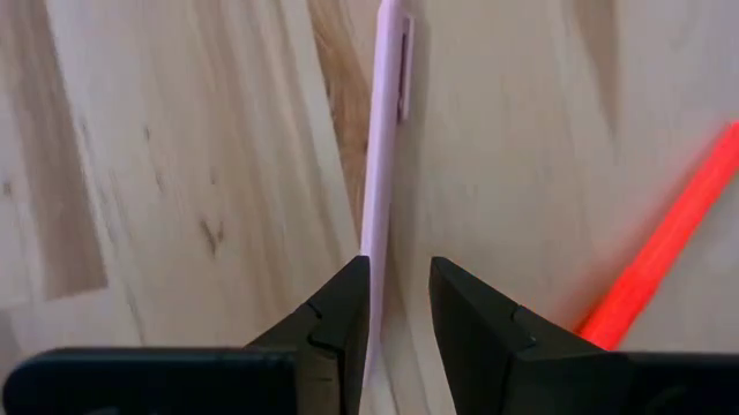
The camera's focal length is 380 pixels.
If we keep only the pixel columns to the right of the pink pen seen at (379, 173)'s center, is the red-orange pen seen at (658, 253)'s center kept?
Answer:
Yes
For someone facing the camera, would it be right to tell them the pink pen seen at (379, 173) is on their right compared to the red-orange pen seen at (658, 253)?
Answer:
Yes
If you slide a card upward over the picture from the bottom, which of the red-orange pen seen at (658, 253) or the pink pen seen at (379, 173) disappears sooner?
Answer:
The red-orange pen
